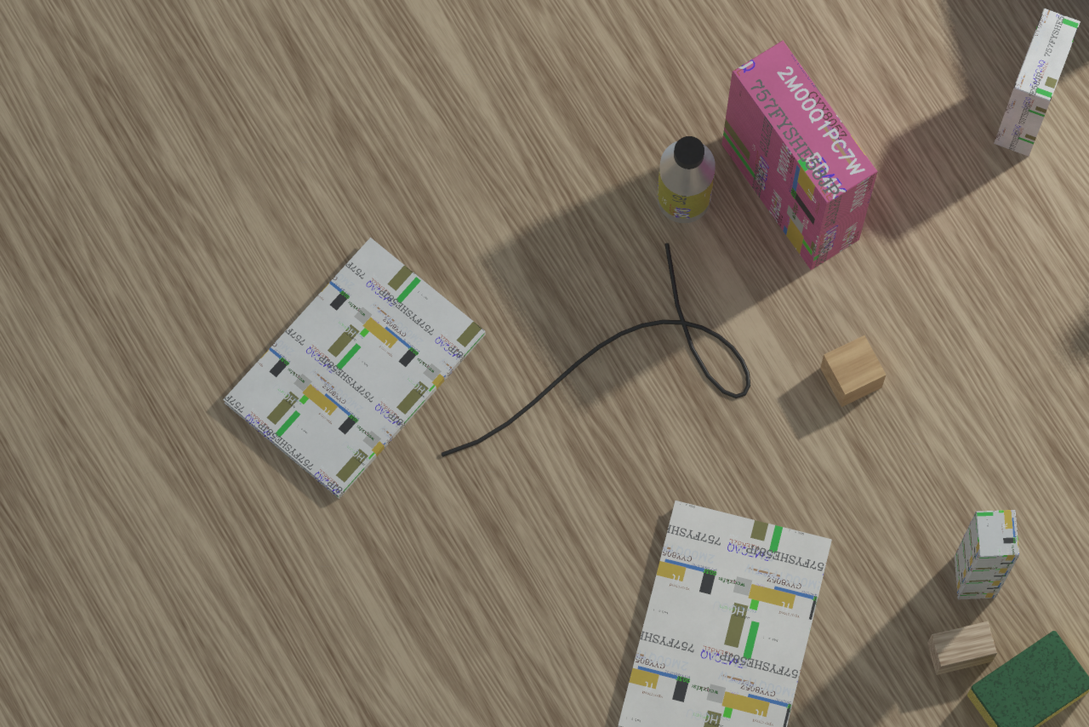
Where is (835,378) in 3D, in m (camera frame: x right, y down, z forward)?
(0.289, 0.015, 3.496)

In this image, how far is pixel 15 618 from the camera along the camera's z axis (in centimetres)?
347.0

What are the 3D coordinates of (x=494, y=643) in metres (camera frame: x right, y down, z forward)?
(-0.049, 0.275, 3.463)

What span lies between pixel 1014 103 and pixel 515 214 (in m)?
0.52

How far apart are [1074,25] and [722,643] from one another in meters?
0.70

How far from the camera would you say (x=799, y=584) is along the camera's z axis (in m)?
3.46

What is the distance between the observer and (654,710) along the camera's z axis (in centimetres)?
342.9

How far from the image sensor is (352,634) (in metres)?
3.47

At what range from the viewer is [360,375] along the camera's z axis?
3.53m

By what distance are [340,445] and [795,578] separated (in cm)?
47.0

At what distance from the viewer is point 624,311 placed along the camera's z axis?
356.1cm

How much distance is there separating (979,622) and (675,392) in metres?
0.38

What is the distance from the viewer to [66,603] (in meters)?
3.48

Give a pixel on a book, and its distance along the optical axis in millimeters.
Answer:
[354,368], 3530 millimeters

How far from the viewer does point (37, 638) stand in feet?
11.37
